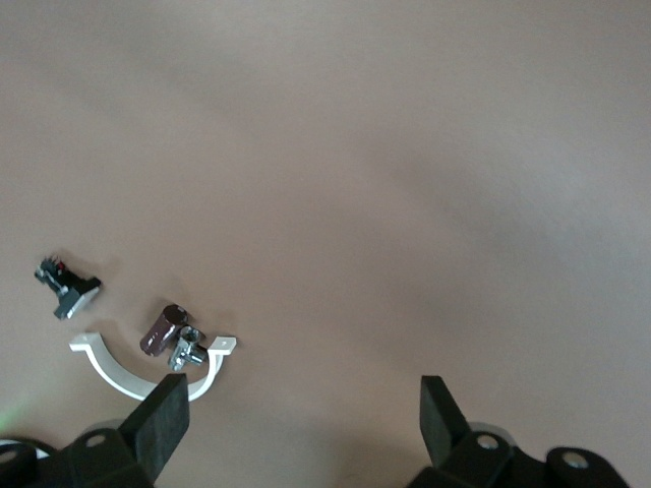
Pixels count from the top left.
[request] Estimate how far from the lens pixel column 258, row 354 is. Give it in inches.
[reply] about 18.4 in
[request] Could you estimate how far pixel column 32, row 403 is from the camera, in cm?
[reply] about 54.0 cm
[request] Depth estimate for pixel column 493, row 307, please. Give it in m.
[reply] about 0.412 m
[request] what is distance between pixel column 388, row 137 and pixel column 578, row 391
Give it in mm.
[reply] about 367 mm
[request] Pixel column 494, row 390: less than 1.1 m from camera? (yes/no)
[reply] yes
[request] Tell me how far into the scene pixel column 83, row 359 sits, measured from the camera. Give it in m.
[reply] about 0.496 m
